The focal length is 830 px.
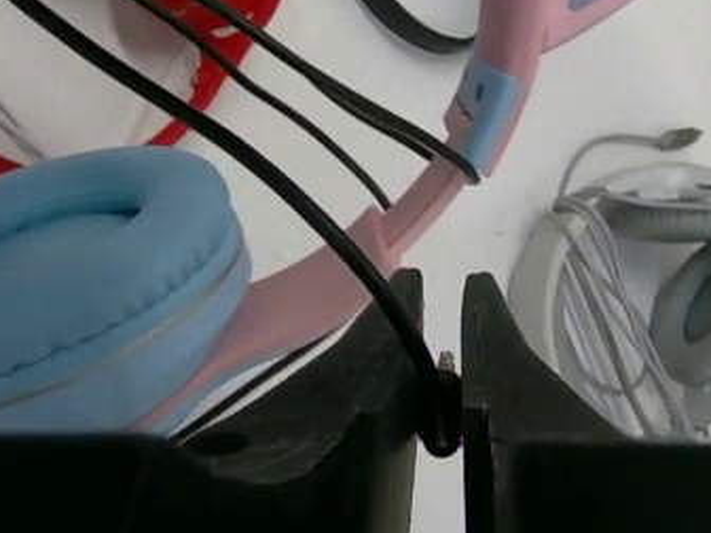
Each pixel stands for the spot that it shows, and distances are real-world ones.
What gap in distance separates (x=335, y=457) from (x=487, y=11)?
0.404 ft

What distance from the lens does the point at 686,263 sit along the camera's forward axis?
1.979ft

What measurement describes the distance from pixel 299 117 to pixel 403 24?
0.094 m

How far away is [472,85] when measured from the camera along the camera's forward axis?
0.574ft

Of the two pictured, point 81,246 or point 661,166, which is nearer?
point 81,246

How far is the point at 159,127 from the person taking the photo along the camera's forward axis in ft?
1.399

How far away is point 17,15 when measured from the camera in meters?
0.394

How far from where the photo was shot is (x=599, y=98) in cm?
60.6

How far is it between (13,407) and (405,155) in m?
0.359

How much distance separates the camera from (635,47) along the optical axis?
631mm

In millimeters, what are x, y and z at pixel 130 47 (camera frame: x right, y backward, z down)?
(-111, -420, -109)

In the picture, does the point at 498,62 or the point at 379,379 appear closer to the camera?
the point at 379,379

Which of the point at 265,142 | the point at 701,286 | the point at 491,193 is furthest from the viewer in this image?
the point at 701,286

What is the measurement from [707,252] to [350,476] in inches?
23.53

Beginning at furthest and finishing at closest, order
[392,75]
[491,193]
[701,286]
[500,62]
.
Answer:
[701,286], [491,193], [392,75], [500,62]

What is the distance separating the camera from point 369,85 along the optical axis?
49.5 centimetres

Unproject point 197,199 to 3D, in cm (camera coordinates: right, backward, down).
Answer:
(-3.5, -19.6, -1.6)

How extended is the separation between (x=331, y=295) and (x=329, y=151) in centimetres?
28.0

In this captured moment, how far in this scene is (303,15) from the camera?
473 millimetres

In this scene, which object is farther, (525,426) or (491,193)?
(491,193)

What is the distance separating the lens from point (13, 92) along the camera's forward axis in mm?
392

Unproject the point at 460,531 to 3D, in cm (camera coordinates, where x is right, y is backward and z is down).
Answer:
(0.6, -4.9, 1.5)
